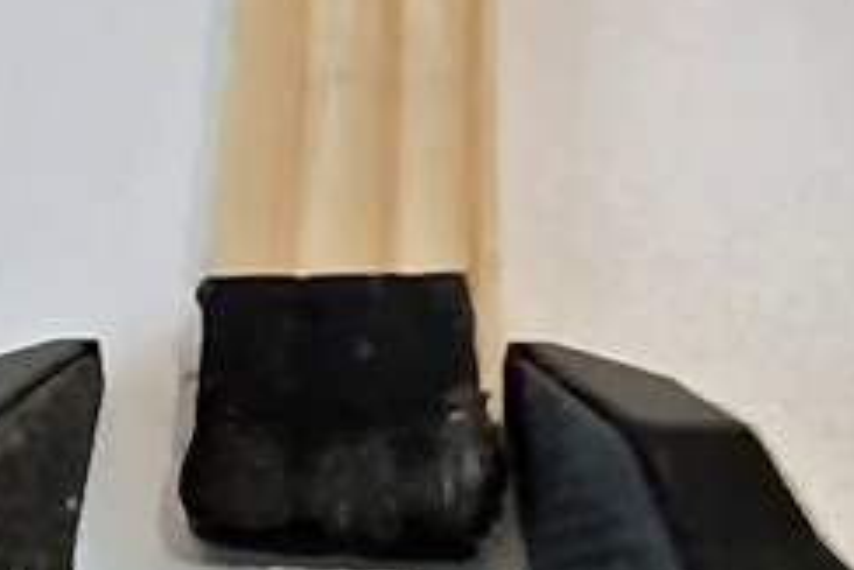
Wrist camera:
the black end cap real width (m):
0.026
